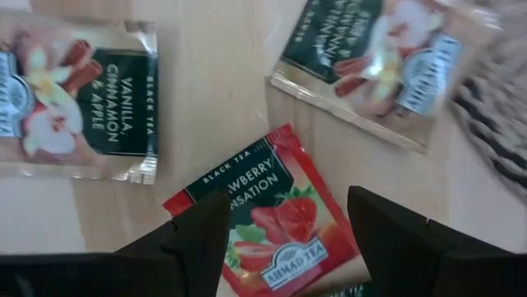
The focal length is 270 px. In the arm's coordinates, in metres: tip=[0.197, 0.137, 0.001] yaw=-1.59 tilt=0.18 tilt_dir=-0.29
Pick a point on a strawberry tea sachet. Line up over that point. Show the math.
Strawberry tea sachet: pixel (276, 218)
Spot straight below the gripper: (286, 185)
Gap right in the picture ≈ -0.004 m
Gap up in the picture ≈ -0.016 m
Picture right, in the arm's axes = (cos(yaw), sin(yaw)) = (cos(-1.59), sin(-1.59)) = (-0.019, -1.000)
Picture up, in the arm's axes = (-sin(yaw), cos(yaw)) = (1.000, -0.019)
Move = gap right * picture right + gap up * picture up = -0.004 * (-0.019, -1.000) + (-0.016) * (1.000, -0.019) = (-0.016, 0.004) m
Target = tip + move = (0.197, 0.137) + (-0.016, 0.004) = (0.181, 0.141) m
Length of the move = sqrt((-0.016)^2 + 0.004^2) = 0.016 m
Lined up already (within 0.02 m)? 0.016 < 0.02, so yes
